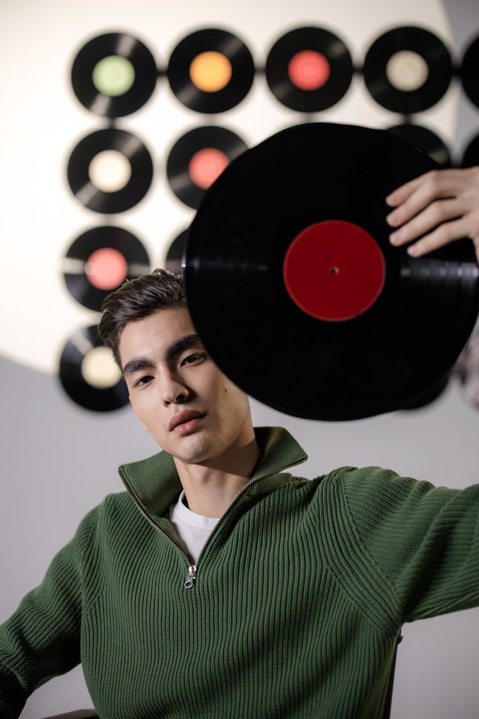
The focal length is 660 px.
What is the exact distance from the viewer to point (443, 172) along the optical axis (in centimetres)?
72

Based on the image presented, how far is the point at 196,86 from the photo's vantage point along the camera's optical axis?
6.26 ft

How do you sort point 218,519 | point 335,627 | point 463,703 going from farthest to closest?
point 463,703 > point 218,519 > point 335,627

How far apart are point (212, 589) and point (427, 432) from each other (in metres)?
1.01

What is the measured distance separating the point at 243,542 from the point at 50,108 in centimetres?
148

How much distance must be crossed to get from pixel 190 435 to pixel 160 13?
1.42 metres

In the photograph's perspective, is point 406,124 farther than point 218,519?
Yes

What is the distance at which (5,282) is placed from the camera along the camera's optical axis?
6.48 ft

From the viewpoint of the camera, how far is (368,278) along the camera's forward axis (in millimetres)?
755

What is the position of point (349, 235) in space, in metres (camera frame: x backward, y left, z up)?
(-0.76, -0.13, 0.14)

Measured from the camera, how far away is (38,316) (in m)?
1.97

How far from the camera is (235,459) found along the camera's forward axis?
119cm

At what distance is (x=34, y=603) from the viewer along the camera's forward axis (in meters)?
1.25

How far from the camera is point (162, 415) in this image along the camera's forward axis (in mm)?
1126

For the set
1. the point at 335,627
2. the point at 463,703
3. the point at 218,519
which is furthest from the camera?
the point at 463,703

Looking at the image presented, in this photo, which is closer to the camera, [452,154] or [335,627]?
[335,627]

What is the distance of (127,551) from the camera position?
121cm

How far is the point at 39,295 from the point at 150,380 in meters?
0.94

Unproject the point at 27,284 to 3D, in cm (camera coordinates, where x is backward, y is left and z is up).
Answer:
(-197, 63, 22)

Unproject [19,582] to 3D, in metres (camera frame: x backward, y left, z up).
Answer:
(-1.95, 0.65, -0.66)

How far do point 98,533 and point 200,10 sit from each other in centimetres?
152

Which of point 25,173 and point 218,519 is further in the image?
point 25,173

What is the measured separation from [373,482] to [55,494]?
4.01 ft
